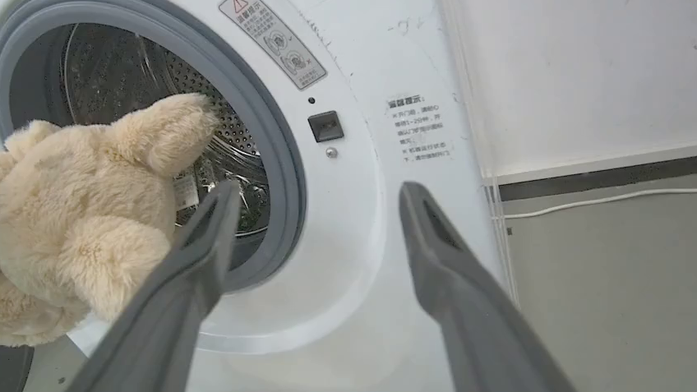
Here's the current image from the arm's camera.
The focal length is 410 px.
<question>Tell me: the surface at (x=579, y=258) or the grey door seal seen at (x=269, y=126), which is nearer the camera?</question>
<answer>grey door seal seen at (x=269, y=126)</answer>
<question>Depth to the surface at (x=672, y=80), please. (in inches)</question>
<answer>27.5</answer>
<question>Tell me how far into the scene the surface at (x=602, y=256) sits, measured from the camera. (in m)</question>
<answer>0.714</answer>
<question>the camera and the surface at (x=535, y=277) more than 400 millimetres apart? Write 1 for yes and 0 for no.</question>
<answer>1</answer>
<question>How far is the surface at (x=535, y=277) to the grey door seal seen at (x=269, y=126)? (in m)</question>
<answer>0.599</answer>
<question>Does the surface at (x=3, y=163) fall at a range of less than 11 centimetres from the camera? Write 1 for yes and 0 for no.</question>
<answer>0</answer>
